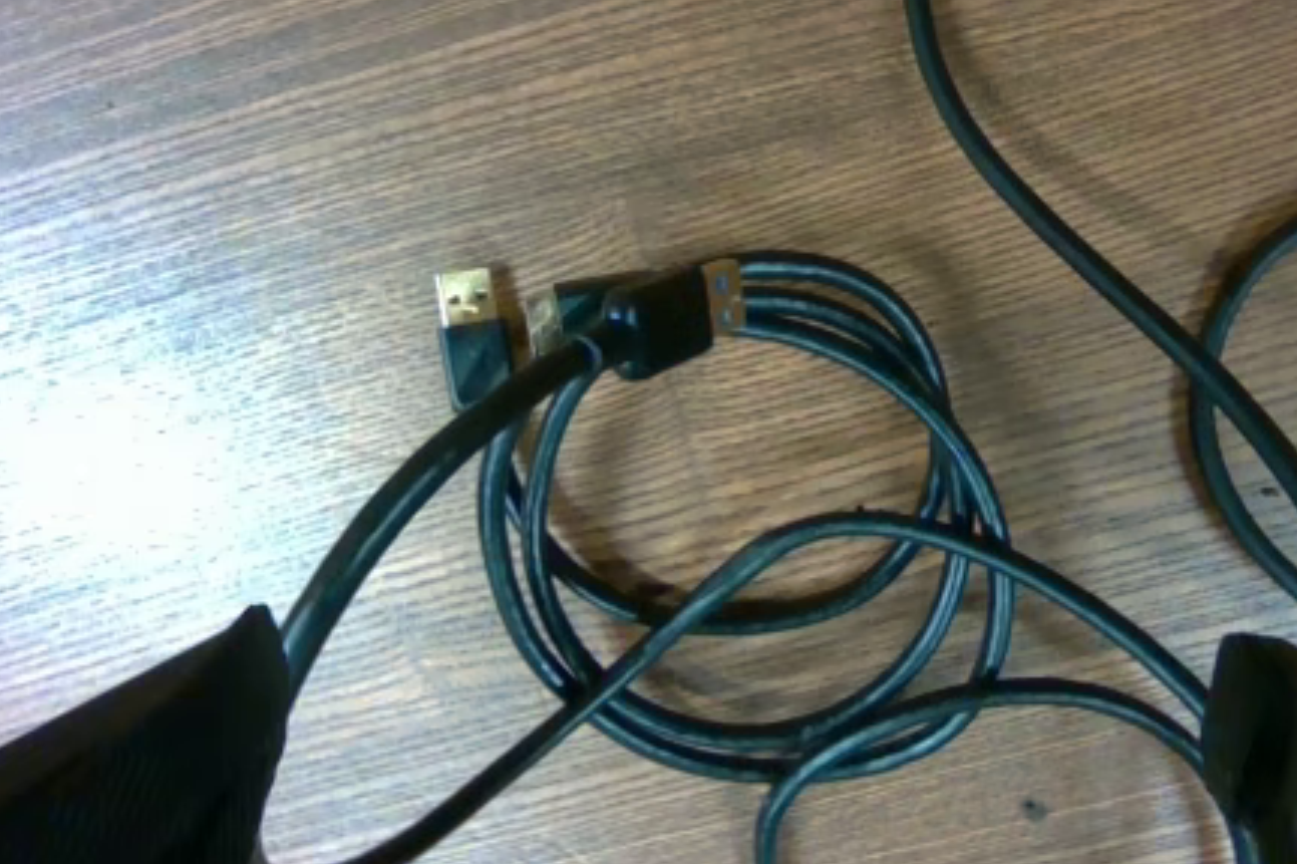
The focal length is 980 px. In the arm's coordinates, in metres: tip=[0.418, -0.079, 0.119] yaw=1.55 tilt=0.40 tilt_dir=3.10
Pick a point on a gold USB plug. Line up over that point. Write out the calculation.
Gold USB plug: pixel (476, 329)
Going straight down, the gripper lands at: (759, 458)
Gap right in the picture ≈ -0.063 m
Gap up in the picture ≈ 0.030 m
Picture right, in the arm's axes = (cos(yaw), sin(yaw)) = (cos(1.55), sin(1.55)) = (0.021, 1.000)
Picture up, in the arm's axes = (-sin(yaw), cos(yaw)) = (-1.000, 0.021)
Move = gap right × picture right + gap up × picture up = -0.063 × (0.021, 1.000) + 0.030 × (-1.000, 0.021) = (-0.031, -0.062) m
Goal = tip + move = (0.418, -0.079) + (-0.031, -0.062) = (0.387, -0.141) m
Length of the move = √((-0.031)² + (-0.062)²) = 0.069 m
Lined up already (within 0.02 m)? 0.069 ≥ 0.02, so no
